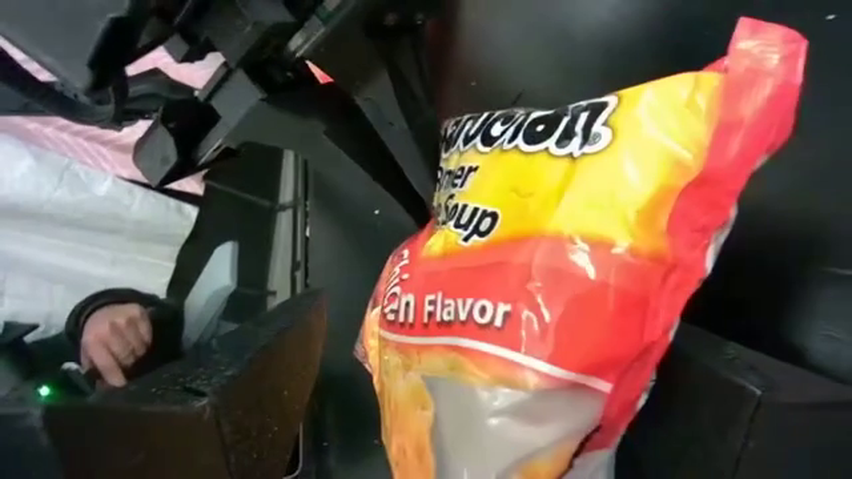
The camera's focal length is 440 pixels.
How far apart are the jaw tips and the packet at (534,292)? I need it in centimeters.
3.2 centimeters
